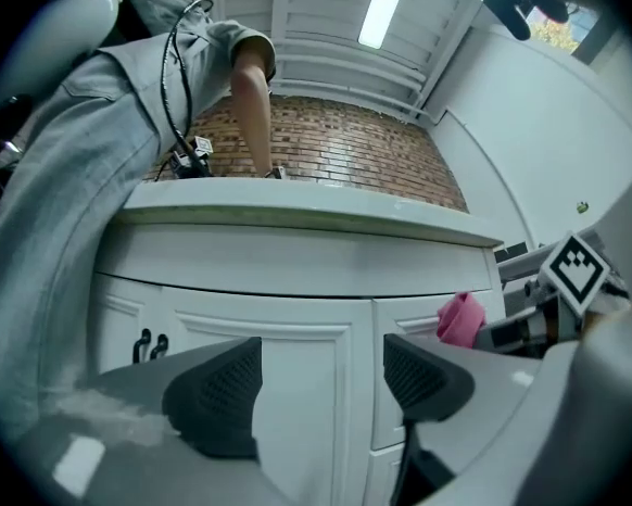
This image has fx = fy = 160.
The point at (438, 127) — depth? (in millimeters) Maybe 1231 millimeters.
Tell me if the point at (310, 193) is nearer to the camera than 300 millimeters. Yes
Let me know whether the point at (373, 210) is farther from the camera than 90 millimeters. Yes
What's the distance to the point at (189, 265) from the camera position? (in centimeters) That's 19.1 centimeters.
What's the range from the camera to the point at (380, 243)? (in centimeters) Its depth is about 23.4 centimeters.
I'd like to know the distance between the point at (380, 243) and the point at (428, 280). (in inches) The distance is about 3.9 inches.
